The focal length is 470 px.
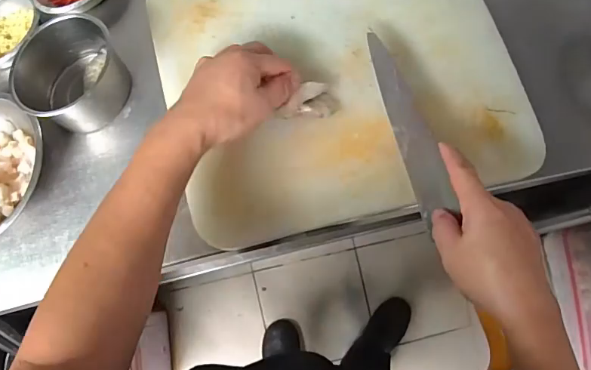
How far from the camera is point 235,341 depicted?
49.20 inches

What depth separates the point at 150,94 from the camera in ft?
1.75

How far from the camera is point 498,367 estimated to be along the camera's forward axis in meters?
0.35

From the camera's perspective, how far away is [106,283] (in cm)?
29.4

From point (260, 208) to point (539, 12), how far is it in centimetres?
51.6

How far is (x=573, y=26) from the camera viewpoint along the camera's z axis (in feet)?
2.00

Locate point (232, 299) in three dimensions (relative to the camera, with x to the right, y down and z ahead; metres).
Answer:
(-0.179, 0.323, 1.282)

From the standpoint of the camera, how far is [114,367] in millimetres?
283

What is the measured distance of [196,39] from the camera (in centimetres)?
49.7

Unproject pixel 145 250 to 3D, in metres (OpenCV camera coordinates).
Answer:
(-0.110, 0.047, 0.329)

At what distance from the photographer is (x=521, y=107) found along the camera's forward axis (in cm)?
48.3

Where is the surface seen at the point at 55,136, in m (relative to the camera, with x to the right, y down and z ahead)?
(-0.287, -0.070, 0.510)

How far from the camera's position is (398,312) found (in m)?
1.29
